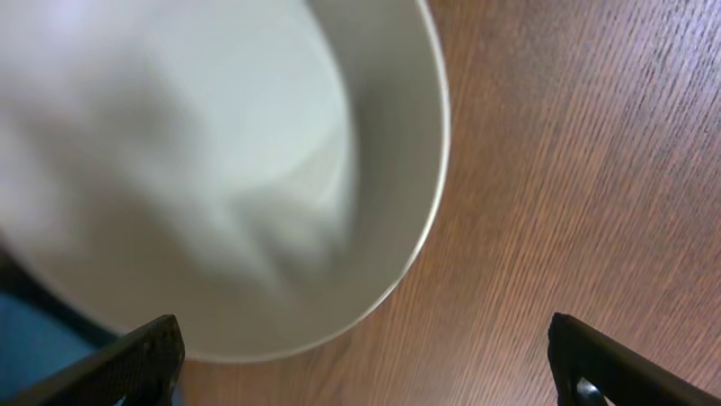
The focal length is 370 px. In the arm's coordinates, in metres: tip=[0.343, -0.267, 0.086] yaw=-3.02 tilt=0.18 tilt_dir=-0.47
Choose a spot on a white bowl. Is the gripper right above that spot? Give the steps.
White bowl: pixel (223, 125)
Where the gripper would land: (385, 212)
Gap right in the image ≈ -0.081 m
Gap up in the image ≈ 0.041 m
Image right, in the arm's axes = (cos(yaw), sin(yaw)) = (cos(-3.02), sin(-3.02)) = (-0.993, -0.121)
Image up, in the arm's axes = (-sin(yaw), cos(yaw)) = (0.121, -0.993)
Move = gap right × image right + gap up × image up = -0.081 × (-0.993, -0.121) + 0.041 × (0.121, -0.993) = (0.085, -0.031) m
Target = tip + move = (0.343, -0.267) + (0.085, -0.031) = (0.428, -0.298) m
Distance to move = √(0.085² + (-0.031)²) = 0.090 m
Lined up (within 0.02 m)? 0.090 ≥ 0.02, so no
